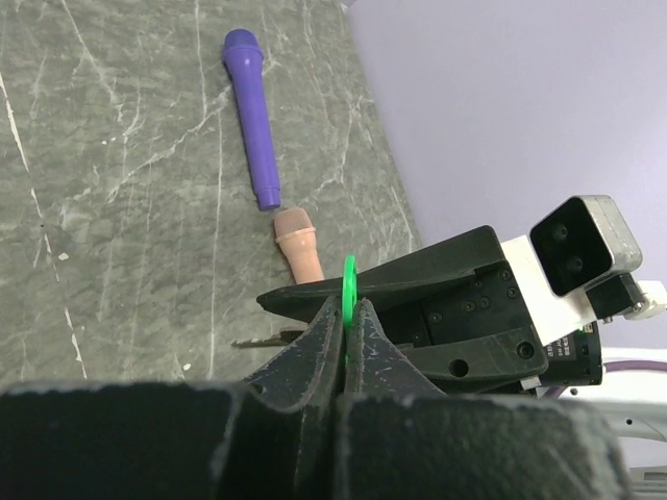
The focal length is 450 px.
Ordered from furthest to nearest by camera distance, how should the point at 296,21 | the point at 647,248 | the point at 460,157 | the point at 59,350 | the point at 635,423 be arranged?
the point at 460,157 → the point at 296,21 → the point at 647,248 → the point at 635,423 → the point at 59,350

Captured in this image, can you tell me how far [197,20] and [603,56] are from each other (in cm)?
58.0

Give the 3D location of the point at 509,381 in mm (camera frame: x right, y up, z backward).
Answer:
(79, -59, -195)

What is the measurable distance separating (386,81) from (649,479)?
32.88 inches

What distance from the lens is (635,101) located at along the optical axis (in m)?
0.62

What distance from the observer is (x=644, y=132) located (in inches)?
24.38

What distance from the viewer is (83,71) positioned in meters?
0.45

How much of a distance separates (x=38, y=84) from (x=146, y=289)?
0.20 m

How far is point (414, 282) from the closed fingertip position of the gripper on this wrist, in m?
0.06

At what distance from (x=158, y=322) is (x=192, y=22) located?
38.1 cm

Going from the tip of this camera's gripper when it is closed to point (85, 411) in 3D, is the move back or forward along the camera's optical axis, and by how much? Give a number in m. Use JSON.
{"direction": "back", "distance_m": 0.115}

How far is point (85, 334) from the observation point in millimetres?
383

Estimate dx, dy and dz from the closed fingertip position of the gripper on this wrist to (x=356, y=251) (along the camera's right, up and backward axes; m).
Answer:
(0.030, 0.016, -0.530)

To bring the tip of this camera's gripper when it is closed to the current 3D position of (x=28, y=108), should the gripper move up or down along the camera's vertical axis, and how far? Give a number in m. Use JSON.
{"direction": "up", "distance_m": 0.139}

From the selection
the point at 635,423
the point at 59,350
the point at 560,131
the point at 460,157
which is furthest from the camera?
the point at 460,157

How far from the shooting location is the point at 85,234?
407 mm

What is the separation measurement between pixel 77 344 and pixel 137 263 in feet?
0.29

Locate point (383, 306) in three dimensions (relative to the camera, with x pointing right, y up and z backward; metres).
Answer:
(0.024, -0.027, -0.210)

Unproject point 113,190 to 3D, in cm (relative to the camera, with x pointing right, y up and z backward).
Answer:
(-20.4, 5.6, -43.7)

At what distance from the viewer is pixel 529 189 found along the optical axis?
731mm

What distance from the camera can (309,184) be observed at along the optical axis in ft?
2.12

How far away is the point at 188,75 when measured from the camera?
54.4cm

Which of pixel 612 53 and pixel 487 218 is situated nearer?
pixel 612 53

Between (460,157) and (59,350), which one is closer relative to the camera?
(59,350)

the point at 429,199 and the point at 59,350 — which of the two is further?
the point at 429,199

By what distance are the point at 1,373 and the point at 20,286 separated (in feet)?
0.21

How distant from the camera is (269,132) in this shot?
0.57 meters
